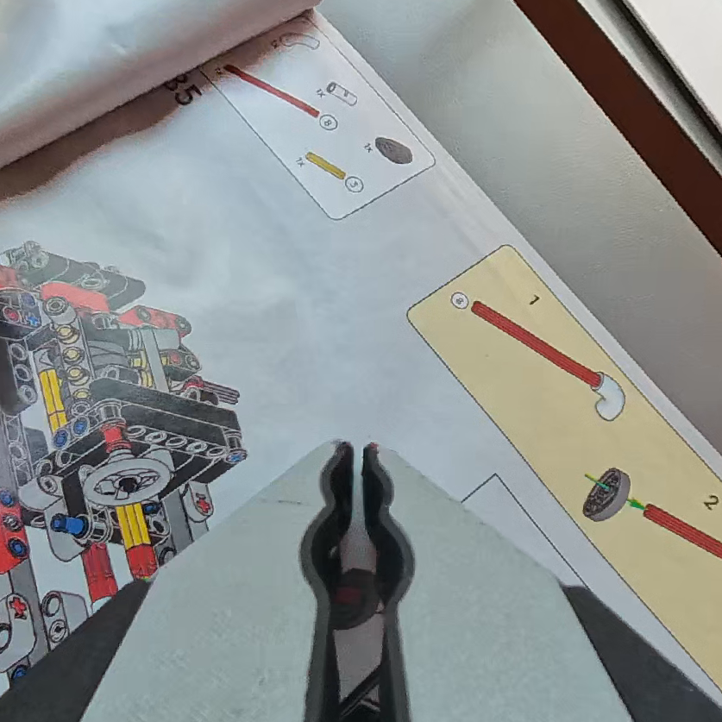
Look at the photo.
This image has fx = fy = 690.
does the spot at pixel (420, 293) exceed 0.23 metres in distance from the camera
no
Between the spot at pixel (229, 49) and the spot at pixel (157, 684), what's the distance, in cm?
16.3 centimetres
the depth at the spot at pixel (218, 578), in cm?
9.2 centimetres
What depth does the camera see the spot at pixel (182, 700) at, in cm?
7.1 centimetres
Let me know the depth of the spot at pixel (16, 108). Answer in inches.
6.4 inches
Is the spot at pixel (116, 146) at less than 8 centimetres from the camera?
no
